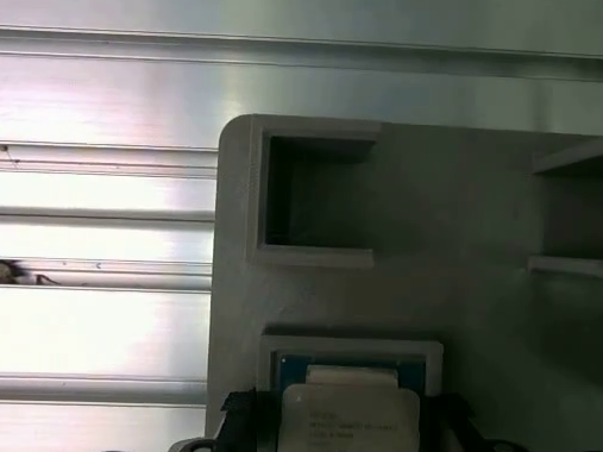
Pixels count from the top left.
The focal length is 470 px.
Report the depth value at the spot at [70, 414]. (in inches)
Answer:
About 6.5 inches
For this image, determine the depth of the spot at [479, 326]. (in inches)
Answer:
About 6.3 inches
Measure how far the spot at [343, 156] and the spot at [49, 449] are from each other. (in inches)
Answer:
About 5.6 inches
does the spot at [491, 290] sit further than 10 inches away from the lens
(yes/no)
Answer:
No
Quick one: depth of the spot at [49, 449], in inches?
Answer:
About 6.5 inches
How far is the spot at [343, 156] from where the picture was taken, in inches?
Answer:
About 5.8 inches
